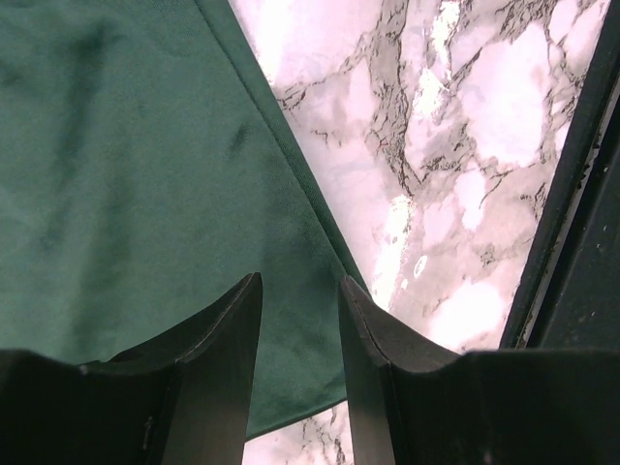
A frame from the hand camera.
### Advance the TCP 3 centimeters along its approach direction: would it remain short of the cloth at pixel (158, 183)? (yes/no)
Yes

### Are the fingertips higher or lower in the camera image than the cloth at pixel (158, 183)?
Lower

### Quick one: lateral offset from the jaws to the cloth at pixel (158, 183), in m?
left 0.064

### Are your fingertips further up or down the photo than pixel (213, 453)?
Up

